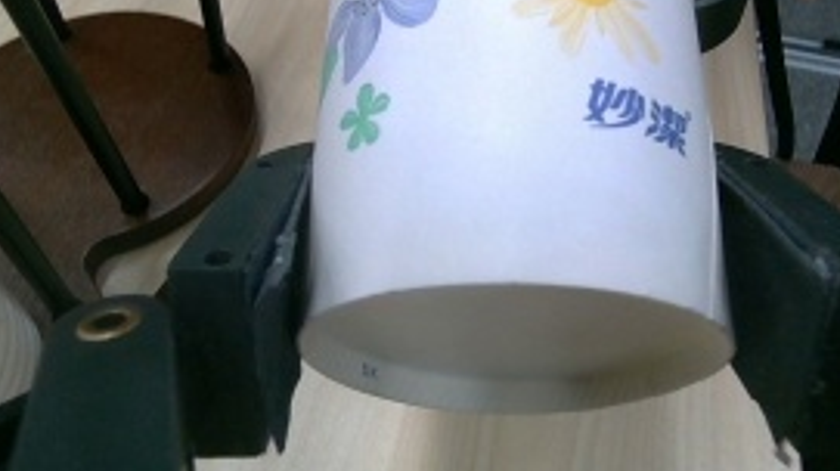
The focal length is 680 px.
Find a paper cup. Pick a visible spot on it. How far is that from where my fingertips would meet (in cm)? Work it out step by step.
Where the fingertips would meet: at (498, 194), depth ≈ 11.4 cm
Paper cup: at (516, 295), depth ≈ 6.6 cm
Forward = object depth - fingertip depth = 6.6 - 11.4 = -4.8 cm
Right of the fingertips ≈ -0.2 cm
Down from the fingertips ≈ 0.7 cm
Total distance = √(forward² + right² + down²) = √((-4.8)² + (-0.2)² + 0.7²) = 4.9 cm
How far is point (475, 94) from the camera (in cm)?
7.1
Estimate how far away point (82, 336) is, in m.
0.063
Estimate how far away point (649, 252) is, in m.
0.068
